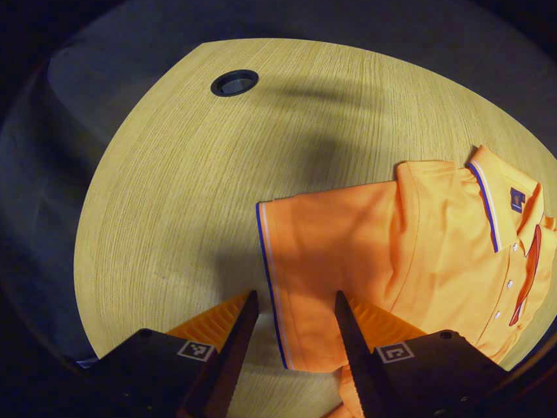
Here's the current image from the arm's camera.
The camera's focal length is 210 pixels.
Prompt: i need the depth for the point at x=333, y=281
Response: About 143 millimeters

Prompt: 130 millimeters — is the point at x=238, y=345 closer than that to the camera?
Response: Yes

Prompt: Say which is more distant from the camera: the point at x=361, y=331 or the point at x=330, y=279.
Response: The point at x=330, y=279

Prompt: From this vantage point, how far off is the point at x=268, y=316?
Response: About 143 millimeters

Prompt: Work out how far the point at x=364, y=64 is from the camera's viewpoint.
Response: About 173 millimeters

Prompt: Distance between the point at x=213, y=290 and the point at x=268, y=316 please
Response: About 49 millimeters

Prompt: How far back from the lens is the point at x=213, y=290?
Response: About 150 millimeters

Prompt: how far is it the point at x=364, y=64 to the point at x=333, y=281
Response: About 266 millimeters

